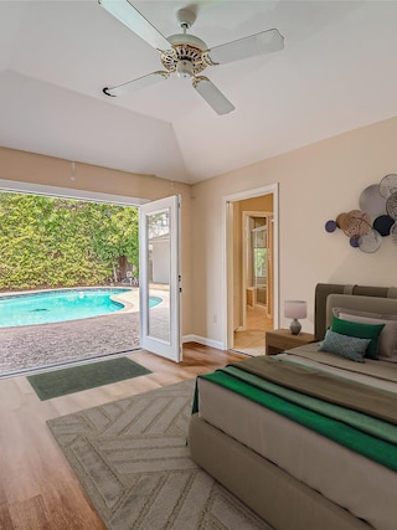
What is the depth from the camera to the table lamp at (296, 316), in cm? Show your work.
Edges: (295, 300), (295, 335)
Actual span parallel to the image plane ≈ 38.9 cm
Apparent span = 335 − 300 = 35 px
Focal length ≈ 320 px
Depth = focal length × actual span / apparent span = 320 × 38.9 / 35 = 355.7 cm
